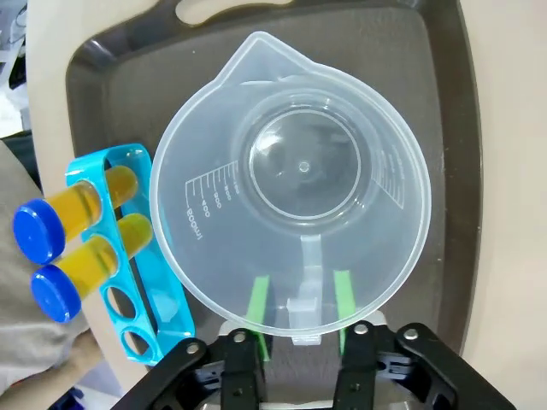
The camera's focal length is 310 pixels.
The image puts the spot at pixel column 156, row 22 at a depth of 0.182m.
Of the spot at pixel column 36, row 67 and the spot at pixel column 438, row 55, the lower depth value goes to the spot at pixel column 438, row 55.
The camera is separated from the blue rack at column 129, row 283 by 0.190m.
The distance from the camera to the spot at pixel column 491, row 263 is 0.209m.
